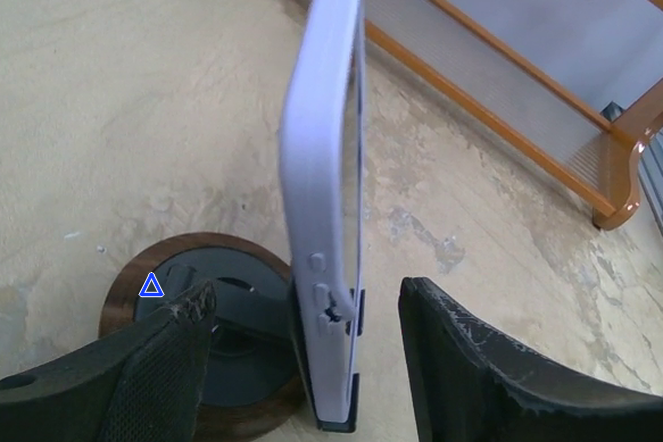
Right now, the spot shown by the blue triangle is 8.5 cm from the gripper tips.
